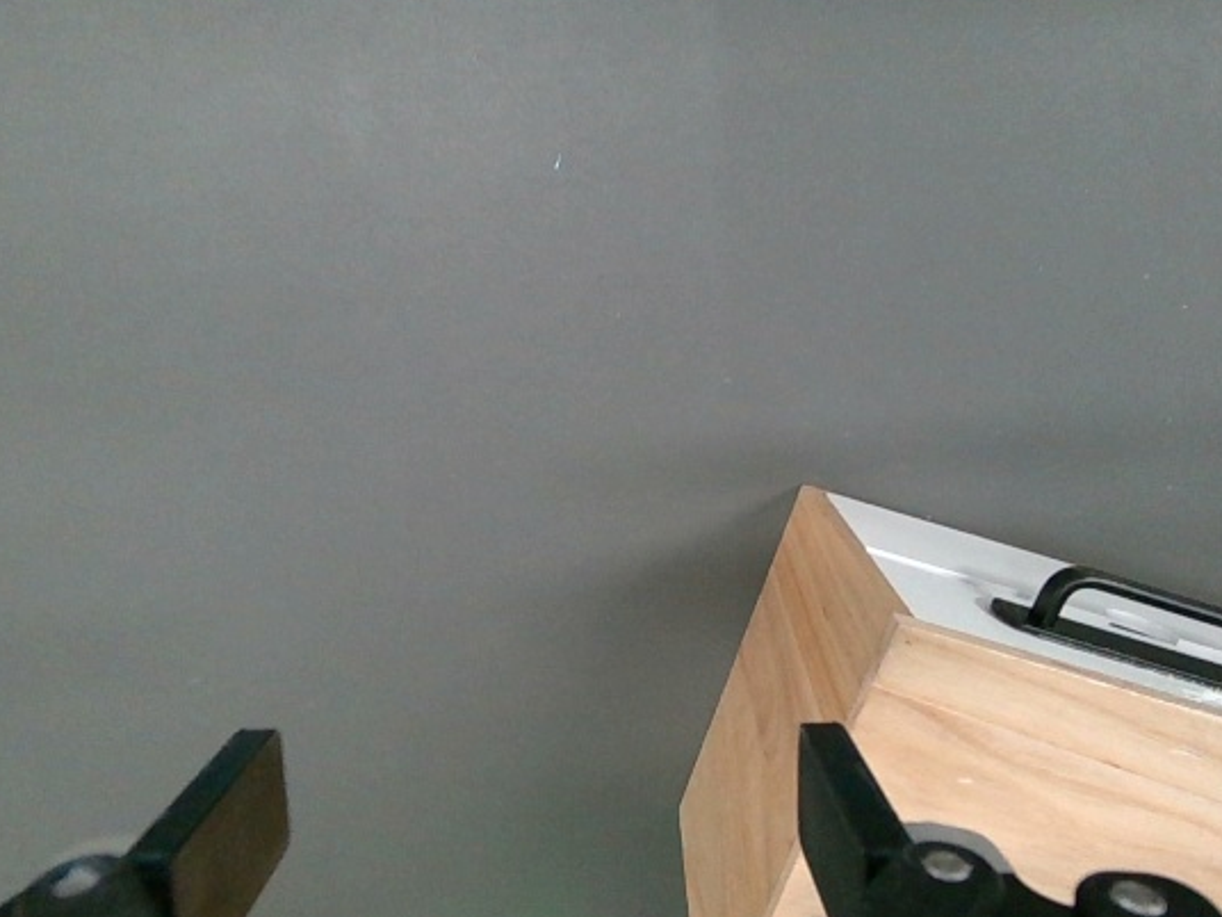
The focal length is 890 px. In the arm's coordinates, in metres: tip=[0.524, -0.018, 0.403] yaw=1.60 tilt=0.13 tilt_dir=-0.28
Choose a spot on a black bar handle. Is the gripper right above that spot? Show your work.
Black bar handle: pixel (1072, 578)
Going straight down, the gripper lands at: (607, 413)
Gap right in the image: about 0.223 m
Gap up in the image: about -0.056 m
Image right, in the arm's axes = (cos(yaw), sin(yaw)) = (cos(1.60), sin(1.60)) = (-0.029, 1.000)
Image up, in the arm's axes = (-sin(yaw), cos(yaw)) = (-1.000, -0.029)
Move = gap right * image right + gap up * image up = 0.223 * (-0.029, 1.000) + (-0.056) * (-1.000, -0.029) = (0.050, 0.225) m
New position = tip + move = (0.524, -0.018) + (0.050, 0.225) = (0.574, 0.207) m
Length of the move = sqrt(0.050^2 + 0.225^2) = 0.230 m
Lined up (within 0.02 m)? 0.230 >= 0.02, so no
